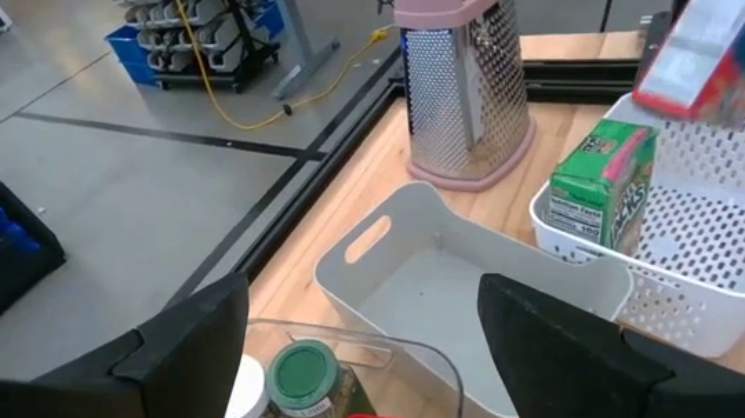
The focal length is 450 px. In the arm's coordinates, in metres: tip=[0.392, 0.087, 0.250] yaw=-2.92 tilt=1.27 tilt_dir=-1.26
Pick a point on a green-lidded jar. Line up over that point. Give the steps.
Green-lidded jar: pixel (300, 377)
Spot straight below the gripper: below the image
Offset right in the image ≈ -0.065 m
Offset up in the image ≈ 0.076 m
Image right, in the arm's axes = (cos(yaw), sin(yaw)) = (cos(-2.92), sin(-2.92)) = (-0.976, -0.220)
Image up, in the arm's axes = (-sin(yaw), cos(yaw)) = (0.220, -0.976)
Move = offset right * image right + offset up * image up = -0.065 * (-0.976, -0.220) + 0.076 * (0.220, -0.976) = (0.080, -0.060) m
Target = tip + move = (0.392, 0.087) + (0.080, -0.060) = (0.472, 0.027) m
Distance to move = sqrt(0.080^2 + (-0.060)^2) = 0.100 m
Already lined up (within 0.02 m)? 0.100 >= 0.02, so no
